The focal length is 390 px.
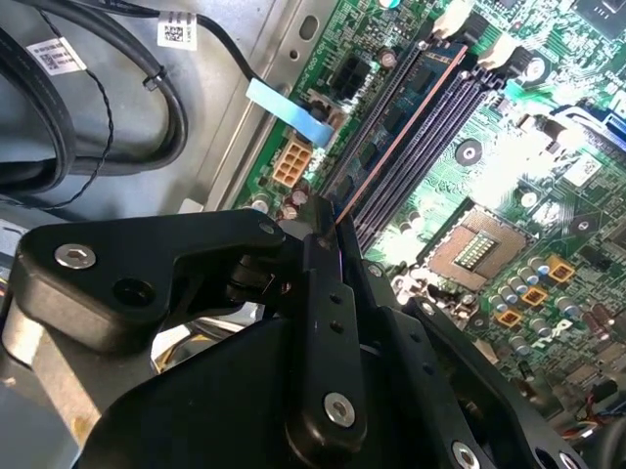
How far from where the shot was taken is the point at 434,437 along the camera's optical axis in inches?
2.58

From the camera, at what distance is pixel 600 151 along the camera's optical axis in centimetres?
17.0

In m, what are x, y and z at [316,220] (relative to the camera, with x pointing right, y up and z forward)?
(0.002, 0.005, 0.142)

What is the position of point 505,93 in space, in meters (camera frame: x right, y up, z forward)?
(0.079, 0.057, 0.156)

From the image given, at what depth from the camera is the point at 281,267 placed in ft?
0.363

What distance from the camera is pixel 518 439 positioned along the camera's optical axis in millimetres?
79

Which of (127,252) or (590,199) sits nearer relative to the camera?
(127,252)

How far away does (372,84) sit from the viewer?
0.498ft

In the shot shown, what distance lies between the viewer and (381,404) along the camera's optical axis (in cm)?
7.7

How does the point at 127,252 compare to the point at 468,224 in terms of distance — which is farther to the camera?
the point at 468,224

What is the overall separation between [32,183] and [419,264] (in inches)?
7.12

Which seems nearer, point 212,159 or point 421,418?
point 421,418

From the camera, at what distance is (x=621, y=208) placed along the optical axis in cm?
18.5

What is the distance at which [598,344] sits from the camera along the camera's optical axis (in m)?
0.231

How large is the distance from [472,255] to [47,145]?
211 millimetres

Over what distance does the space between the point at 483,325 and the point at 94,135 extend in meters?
0.228

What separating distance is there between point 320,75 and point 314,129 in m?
0.026

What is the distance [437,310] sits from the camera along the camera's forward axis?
117 millimetres

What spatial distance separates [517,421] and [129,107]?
18.3 centimetres

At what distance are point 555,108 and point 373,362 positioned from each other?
13.9 cm

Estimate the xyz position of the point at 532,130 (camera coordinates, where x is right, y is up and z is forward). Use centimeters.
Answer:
(9.4, 4.4, 16.4)
